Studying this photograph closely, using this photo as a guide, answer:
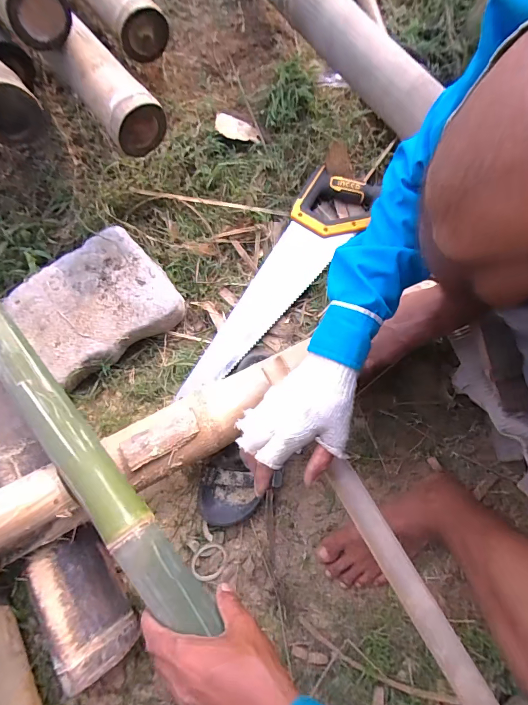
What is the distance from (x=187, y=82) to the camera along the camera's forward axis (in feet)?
2.306

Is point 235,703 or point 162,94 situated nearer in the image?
point 235,703

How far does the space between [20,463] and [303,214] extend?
619mm

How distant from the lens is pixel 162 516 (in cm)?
59.3

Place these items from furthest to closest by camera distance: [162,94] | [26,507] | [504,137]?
1. [162,94]
2. [26,507]
3. [504,137]

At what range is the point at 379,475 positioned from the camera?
623mm

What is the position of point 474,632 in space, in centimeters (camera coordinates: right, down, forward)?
(31.6, 41.8, 55.2)

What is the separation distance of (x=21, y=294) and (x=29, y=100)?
0.928 feet

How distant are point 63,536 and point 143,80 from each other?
78.4 centimetres

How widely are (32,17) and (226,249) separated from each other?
15.63 inches

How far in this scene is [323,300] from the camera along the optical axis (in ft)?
2.257

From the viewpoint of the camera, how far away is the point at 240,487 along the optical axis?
594 millimetres

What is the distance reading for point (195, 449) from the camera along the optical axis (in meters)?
0.505

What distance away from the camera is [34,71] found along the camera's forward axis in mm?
632

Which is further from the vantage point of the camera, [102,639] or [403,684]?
[403,684]

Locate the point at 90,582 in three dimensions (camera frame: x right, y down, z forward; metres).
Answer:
(-0.234, 0.310, 0.498)

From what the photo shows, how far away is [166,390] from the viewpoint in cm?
64.2

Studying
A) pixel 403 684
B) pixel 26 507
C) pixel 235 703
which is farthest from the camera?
pixel 403 684

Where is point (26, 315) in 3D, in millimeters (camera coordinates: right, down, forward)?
(-384, -59, 596)

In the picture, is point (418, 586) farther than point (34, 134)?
No

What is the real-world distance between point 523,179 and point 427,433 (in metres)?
0.546

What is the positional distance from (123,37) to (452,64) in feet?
1.913

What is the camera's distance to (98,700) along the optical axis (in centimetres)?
55.1
